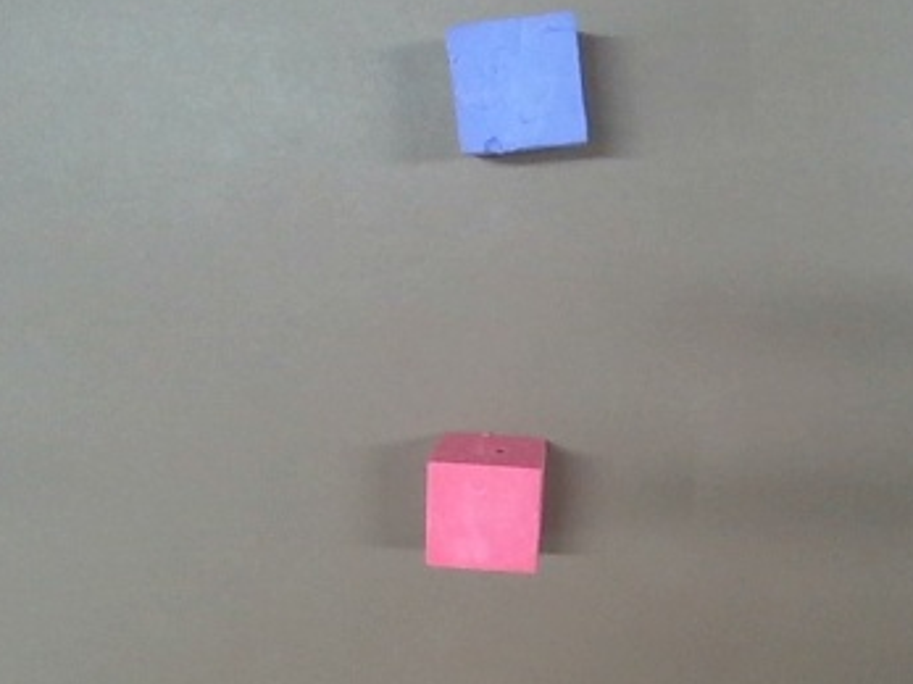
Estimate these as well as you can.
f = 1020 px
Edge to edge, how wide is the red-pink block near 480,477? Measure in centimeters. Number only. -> 6.0
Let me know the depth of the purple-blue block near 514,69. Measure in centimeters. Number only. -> 48.0
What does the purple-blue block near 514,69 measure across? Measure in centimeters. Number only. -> 6.1
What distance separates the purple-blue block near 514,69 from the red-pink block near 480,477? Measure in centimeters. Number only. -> 20.2
